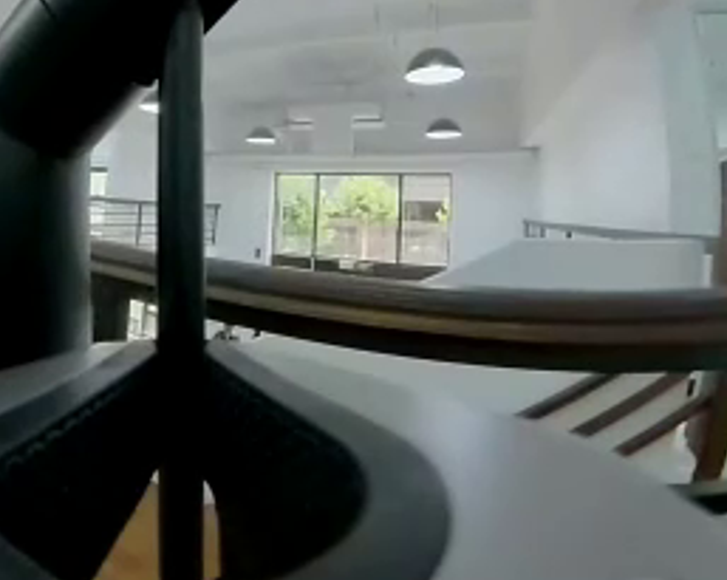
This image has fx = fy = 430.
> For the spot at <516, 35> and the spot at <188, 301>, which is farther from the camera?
the spot at <516, 35>
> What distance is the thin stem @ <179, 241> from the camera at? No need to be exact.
108 mm
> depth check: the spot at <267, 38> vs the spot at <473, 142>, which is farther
the spot at <473, 142>
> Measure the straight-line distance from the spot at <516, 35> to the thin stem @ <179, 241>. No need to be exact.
6460 mm
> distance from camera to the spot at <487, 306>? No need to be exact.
544 mm
